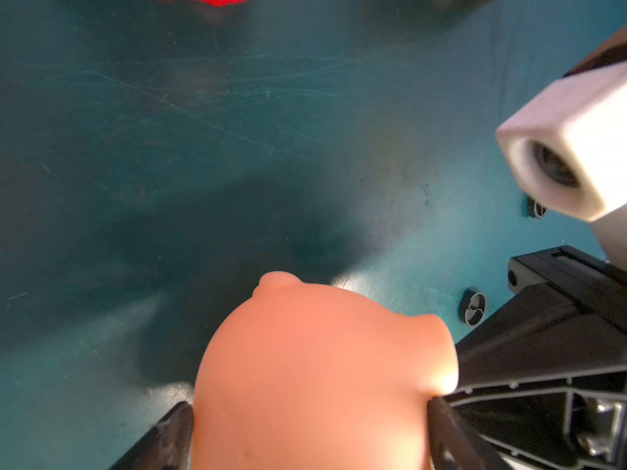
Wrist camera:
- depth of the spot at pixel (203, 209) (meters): 0.131
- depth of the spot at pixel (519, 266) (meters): 0.147
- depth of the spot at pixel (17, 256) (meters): 0.101
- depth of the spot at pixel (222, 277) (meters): 0.141
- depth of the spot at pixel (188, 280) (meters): 0.132
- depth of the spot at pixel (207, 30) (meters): 0.122
